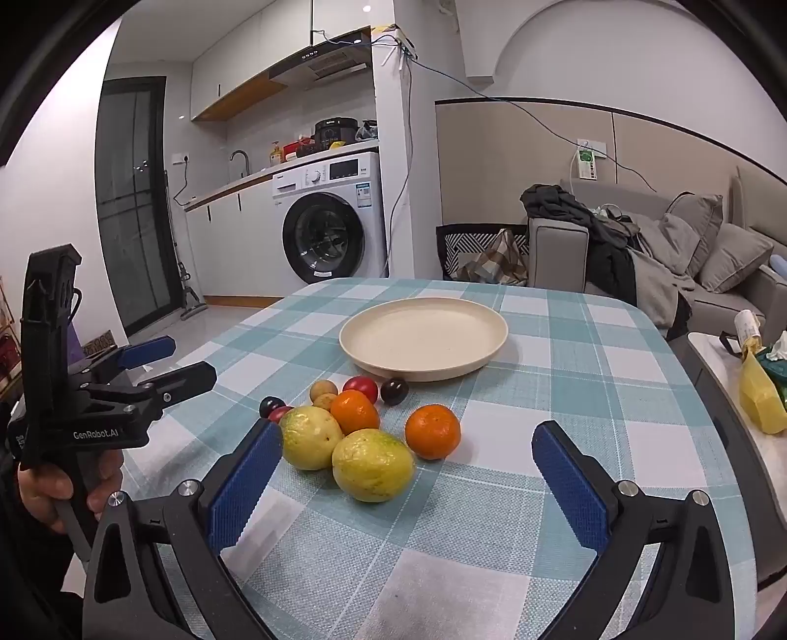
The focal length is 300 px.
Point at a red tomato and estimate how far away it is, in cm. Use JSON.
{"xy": [359, 383], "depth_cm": 27.4}
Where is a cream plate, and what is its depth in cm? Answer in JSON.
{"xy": [413, 338], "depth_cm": 39.3}
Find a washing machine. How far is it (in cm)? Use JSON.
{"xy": [326, 203], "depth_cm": 130.2}
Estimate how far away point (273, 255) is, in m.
1.746
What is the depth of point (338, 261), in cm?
147.7
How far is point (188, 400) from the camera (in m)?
0.293
